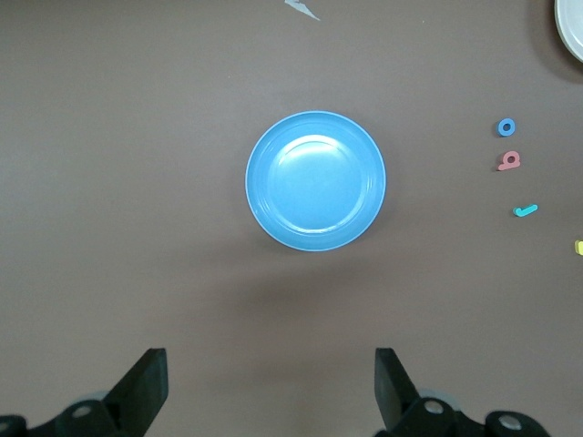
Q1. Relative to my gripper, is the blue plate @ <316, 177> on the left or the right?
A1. Right

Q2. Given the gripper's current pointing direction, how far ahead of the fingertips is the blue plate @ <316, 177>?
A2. Approximately 0.358 meters

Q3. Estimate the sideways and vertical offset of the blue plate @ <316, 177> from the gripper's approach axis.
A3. Right by 0.042 meters, up by 0.096 meters

